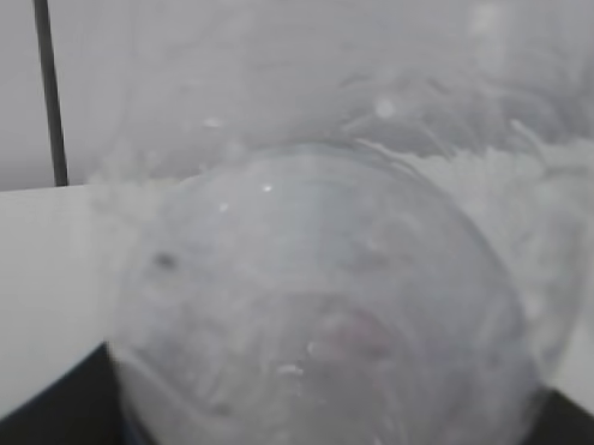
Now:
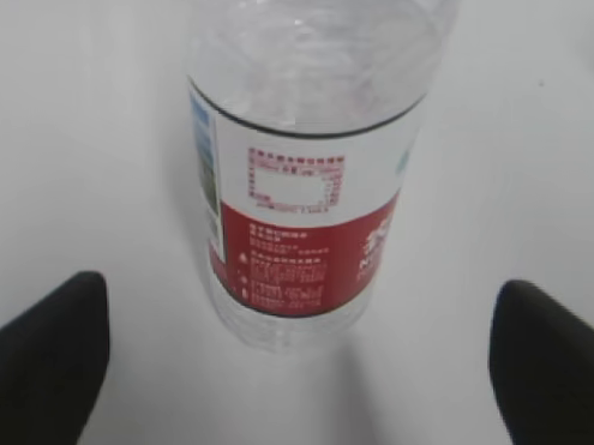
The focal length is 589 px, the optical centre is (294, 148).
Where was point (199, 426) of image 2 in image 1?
out of view
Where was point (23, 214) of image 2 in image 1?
out of view
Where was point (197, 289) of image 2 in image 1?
out of view
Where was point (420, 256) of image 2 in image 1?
out of view
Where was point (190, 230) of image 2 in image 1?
out of view
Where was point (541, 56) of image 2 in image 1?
out of view
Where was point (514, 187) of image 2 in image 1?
out of view
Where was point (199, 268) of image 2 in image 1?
out of view
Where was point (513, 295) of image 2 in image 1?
on the gripper
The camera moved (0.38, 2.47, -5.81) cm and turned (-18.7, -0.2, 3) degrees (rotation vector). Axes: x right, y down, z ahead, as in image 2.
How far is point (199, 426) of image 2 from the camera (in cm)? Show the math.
Match in image 1: out of view, so can't triangulate
Depth ≈ 20.4 cm
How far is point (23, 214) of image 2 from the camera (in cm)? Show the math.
Match in image 1: out of view, so can't triangulate
Depth ≈ 25.8 cm
